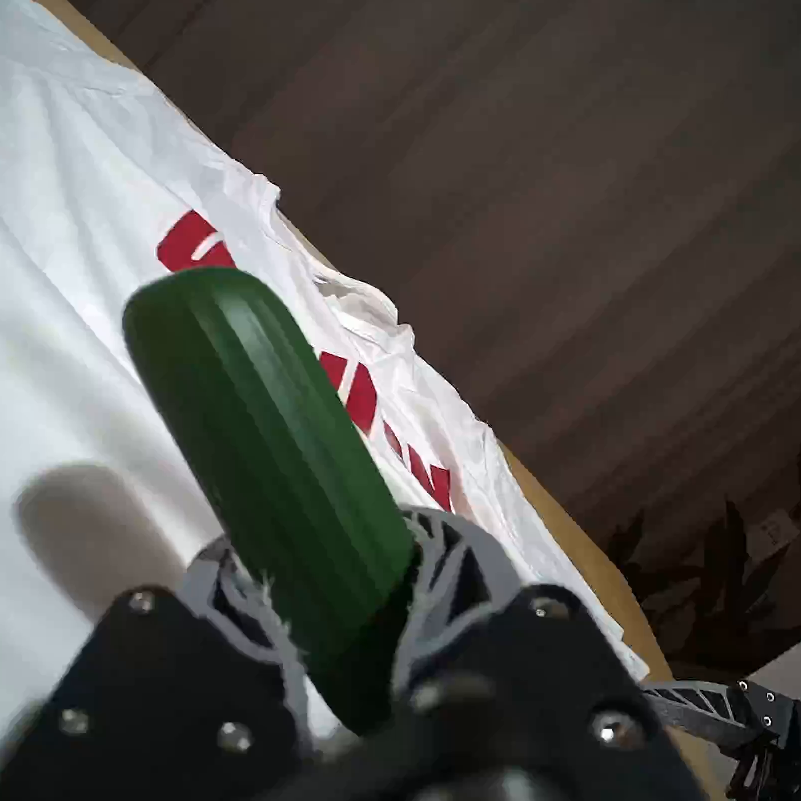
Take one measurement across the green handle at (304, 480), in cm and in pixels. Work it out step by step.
Actual size ≈ 3.0 cm
Endpoints: (223, 526), (365, 447)
Size in pixels = √((365 − 223)² + (526 − 447)²) = 162 px
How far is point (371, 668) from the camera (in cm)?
8.3
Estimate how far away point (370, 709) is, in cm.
8.4
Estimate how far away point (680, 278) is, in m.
1.03
